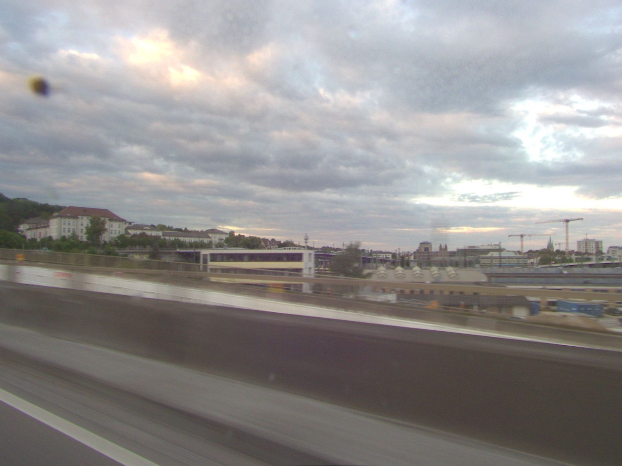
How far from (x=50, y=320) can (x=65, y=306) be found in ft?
1.29

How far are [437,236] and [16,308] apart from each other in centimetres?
1237

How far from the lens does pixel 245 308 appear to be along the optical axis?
13206 mm

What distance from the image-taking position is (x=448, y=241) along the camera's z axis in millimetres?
14184

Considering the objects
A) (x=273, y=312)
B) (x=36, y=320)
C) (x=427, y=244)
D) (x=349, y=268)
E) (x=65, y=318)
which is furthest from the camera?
(x=349, y=268)

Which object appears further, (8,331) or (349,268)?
(349,268)

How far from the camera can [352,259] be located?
2512 inches

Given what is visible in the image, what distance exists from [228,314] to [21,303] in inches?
295

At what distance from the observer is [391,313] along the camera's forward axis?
1513 centimetres

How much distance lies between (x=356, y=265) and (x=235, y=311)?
178 ft

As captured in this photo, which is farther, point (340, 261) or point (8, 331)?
point (340, 261)

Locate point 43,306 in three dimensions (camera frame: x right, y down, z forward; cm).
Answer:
(-413, 110, 612)

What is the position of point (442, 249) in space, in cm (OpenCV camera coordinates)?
(507, 59, 1432)

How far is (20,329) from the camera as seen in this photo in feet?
20.1

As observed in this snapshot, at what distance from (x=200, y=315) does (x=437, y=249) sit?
31.1 ft

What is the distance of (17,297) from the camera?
6.71m

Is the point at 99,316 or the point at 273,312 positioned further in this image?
the point at 273,312

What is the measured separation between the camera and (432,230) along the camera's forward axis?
1467cm

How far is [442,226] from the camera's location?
14.5 meters

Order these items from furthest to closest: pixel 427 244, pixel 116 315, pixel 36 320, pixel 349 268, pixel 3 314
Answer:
pixel 349 268, pixel 427 244, pixel 3 314, pixel 36 320, pixel 116 315

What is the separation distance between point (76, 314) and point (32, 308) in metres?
1.39

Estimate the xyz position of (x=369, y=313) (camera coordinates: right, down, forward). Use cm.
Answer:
(244, 315, 1545)

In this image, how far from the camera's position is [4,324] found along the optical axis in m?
6.57
